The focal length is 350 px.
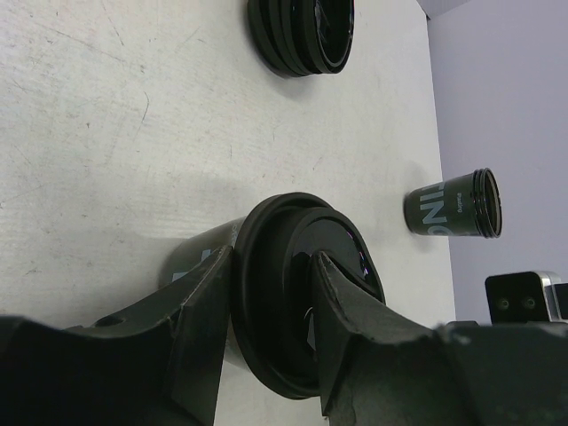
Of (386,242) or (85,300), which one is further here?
(386,242)

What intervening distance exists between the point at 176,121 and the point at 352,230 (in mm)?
138

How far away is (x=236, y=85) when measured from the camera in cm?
27.3

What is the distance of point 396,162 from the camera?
486 mm

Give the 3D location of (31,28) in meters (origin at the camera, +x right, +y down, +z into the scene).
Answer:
(-0.125, -0.094, 0.172)

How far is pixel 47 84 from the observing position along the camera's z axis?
0.174 metres

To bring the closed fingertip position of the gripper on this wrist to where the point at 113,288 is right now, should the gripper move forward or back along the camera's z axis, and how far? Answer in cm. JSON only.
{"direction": "forward", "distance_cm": 3.7}

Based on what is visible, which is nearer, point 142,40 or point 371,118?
point 142,40

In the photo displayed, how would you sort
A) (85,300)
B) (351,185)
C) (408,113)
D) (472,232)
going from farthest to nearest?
(408,113)
(472,232)
(351,185)
(85,300)

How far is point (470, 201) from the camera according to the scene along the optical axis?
0.411 meters

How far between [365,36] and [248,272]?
1.451 ft

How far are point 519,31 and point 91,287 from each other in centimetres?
79.5

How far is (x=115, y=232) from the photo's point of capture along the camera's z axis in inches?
7.51

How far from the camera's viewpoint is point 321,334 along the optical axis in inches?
3.93

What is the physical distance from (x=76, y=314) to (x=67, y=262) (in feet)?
0.086

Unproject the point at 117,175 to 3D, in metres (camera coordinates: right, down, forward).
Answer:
(-0.092, -0.023, 0.195)

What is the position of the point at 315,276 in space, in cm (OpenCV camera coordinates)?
(1.1, 2.0, 11.6)

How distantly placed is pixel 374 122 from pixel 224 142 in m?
0.265

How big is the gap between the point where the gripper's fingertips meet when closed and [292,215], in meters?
0.020

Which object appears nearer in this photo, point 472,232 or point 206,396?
point 206,396

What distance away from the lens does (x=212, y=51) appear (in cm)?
25.9

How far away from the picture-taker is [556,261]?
55.9 cm

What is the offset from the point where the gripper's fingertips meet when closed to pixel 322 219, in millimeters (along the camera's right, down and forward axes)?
(23, -16, 9)

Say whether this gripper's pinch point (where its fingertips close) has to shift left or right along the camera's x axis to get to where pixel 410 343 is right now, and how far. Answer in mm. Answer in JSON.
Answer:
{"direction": "right", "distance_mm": 20}

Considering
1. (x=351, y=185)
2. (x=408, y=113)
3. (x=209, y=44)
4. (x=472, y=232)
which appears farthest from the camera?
(x=408, y=113)

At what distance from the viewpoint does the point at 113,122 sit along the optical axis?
7.75 inches

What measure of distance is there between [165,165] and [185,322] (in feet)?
0.519
